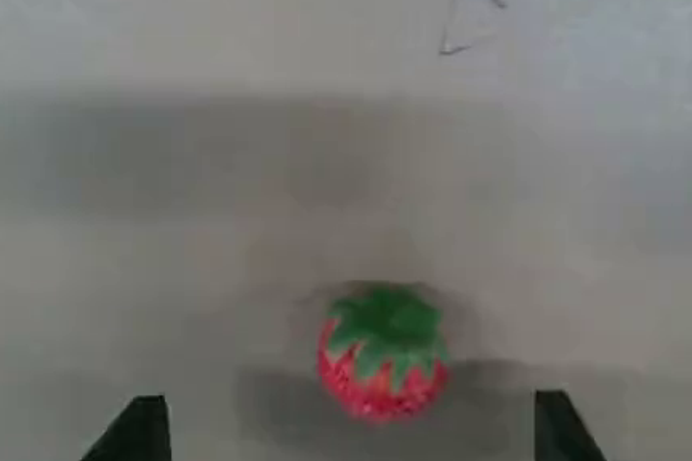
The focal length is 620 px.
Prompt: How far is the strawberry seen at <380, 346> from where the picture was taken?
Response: 0.147 m from the camera.

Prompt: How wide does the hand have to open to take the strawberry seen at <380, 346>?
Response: Something like 0.031 m.

